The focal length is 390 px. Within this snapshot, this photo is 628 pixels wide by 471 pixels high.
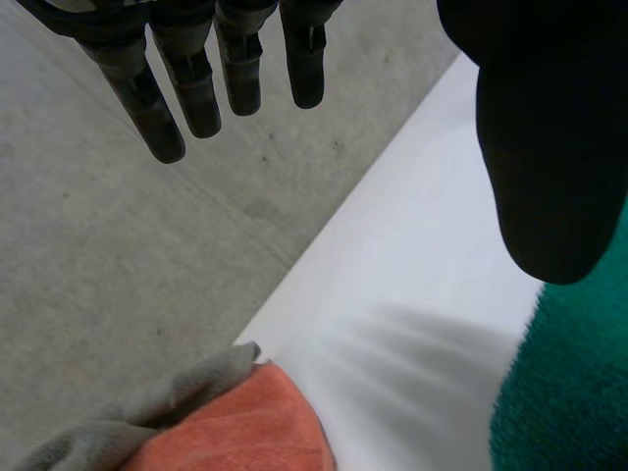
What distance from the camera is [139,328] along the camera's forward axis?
55.3cm

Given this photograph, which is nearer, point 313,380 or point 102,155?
point 313,380

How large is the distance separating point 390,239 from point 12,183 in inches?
19.11

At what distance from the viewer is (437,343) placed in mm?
270

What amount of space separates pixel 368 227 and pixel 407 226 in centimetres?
8.8

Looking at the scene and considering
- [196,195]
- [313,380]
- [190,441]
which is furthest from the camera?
[196,195]

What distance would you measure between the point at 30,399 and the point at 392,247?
50.6 centimetres

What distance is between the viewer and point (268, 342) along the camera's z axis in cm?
49.8

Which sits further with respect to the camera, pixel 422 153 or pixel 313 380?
pixel 422 153

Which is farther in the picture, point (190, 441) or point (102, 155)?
point (102, 155)

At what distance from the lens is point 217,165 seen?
0.598 m

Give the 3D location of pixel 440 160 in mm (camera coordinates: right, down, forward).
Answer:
(157, -98, 481)

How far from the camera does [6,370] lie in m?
0.491

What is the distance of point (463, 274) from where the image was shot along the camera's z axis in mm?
299

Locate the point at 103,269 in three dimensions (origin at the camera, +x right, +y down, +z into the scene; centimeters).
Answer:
(-29.6, 4.3, 53.5)

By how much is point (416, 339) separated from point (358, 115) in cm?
50.7

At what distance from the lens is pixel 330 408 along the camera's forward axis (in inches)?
12.12

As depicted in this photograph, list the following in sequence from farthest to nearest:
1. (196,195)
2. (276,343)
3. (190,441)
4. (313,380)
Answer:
1. (196,195)
2. (276,343)
3. (313,380)
4. (190,441)

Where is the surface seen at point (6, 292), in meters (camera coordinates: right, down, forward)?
(-0.397, 0.070, 0.491)

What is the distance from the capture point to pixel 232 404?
0.332 meters

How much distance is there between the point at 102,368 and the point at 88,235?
0.615 ft

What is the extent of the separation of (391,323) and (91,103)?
499 mm

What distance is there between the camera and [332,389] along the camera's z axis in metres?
0.323
